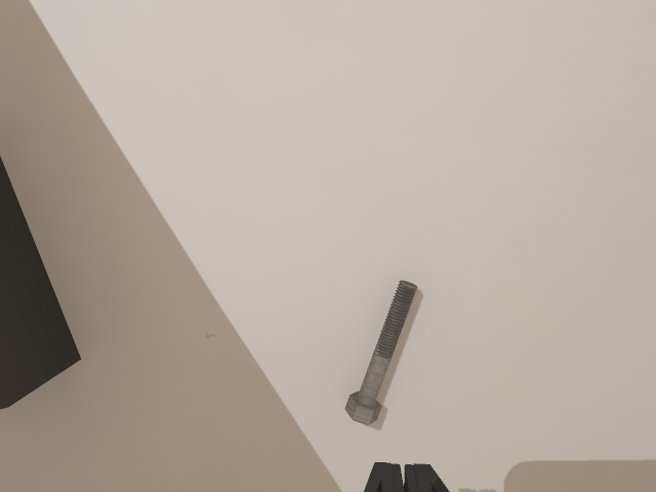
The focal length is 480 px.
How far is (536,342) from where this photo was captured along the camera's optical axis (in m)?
0.15

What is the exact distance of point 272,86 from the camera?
14.4 cm

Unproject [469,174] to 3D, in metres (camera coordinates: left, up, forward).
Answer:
(-0.042, 0.021, 0.143)

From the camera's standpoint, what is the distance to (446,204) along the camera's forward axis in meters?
0.14

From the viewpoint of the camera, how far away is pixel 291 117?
0.474 feet

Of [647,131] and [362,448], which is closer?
[647,131]

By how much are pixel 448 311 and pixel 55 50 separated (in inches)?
5.70

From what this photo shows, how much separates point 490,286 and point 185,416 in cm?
10.9

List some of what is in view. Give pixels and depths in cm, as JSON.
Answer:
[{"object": "bolt", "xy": [380, 358], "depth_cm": 14.6}]

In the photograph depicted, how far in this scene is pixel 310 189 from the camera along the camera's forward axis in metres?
0.15

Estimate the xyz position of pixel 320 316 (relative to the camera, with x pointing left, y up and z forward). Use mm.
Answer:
(2, -22, 153)

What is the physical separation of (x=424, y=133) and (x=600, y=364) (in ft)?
0.29

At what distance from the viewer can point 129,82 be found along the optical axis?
5.76 inches

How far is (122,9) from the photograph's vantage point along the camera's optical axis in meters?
0.14

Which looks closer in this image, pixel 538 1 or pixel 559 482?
pixel 538 1

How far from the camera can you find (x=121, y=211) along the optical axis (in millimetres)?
153
